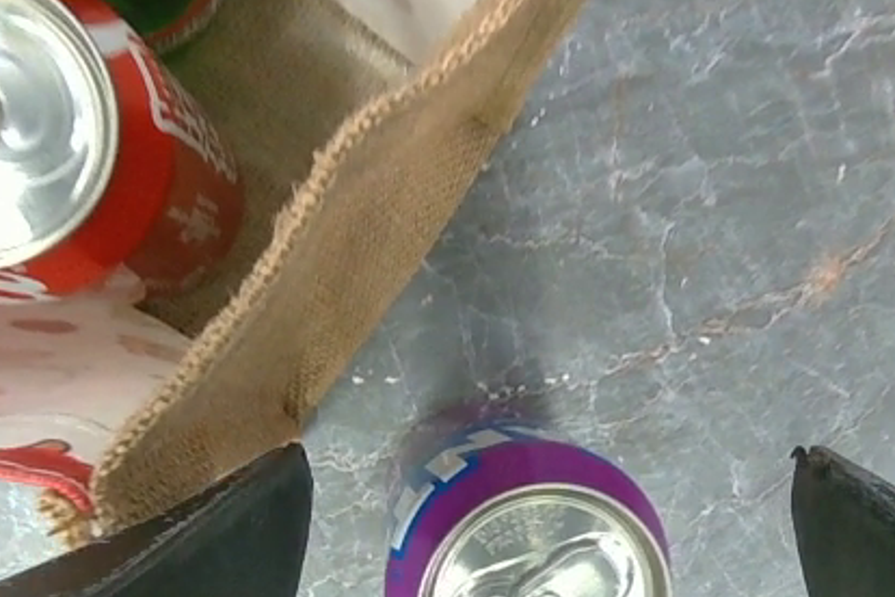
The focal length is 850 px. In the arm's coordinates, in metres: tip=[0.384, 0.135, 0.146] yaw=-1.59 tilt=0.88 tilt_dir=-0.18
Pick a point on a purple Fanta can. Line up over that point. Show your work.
Purple Fanta can: at (528, 572)
Spot straight below the gripper: (523, 457)
Gap right in the picture ~ -0.001 m
Gap up in the picture ~ -0.023 m
Picture right, in the arm's axes = (cos(yaw), sin(yaw)) = (cos(-1.59), sin(-1.59)) = (-0.019, -1.000)
Picture up, in the arm's axes = (-sin(yaw), cos(yaw)) = (1.000, -0.019)
Move = gap right * picture right + gap up * picture up = -0.001 * (-0.019, -1.000) + (-0.023) * (1.000, -0.019) = (-0.023, 0.001) m
New position = tip + move = (0.384, 0.135) + (-0.023, 0.001) = (0.361, 0.136) m
Length of the move = sqrt((-0.023)**2 + 0.001**2) = 0.023 m
Lined up before the move (within 0.02 m)? 0.023 >= 0.02, so no
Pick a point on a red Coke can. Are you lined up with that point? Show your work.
Red Coke can: at (44, 161)
Spot straight below the gripper: (523, 457)
Gap right in the picture ~ -0.087 m
Gap up in the picture ~ 0.055 m
Picture right, in the arm's axes = (cos(yaw), sin(yaw)) = (cos(-1.59), sin(-1.59)) = (-0.019, -1.000)
Picture up, in the arm's axes = (-sin(yaw), cos(yaw)) = (1.000, -0.019)
Move = gap right * picture right + gap up * picture up = -0.087 * (-0.019, -1.000) + 0.055 * (1.000, -0.019) = (0.057, 0.086) m
New position = tip + move = (0.384, 0.135) + (0.057, 0.086) = (0.441, 0.221) m
Length of the move = sqrt(0.057**2 + 0.086**2) = 0.103 m
Lined up (within 0.02 m)? 0.103 >= 0.02, so no
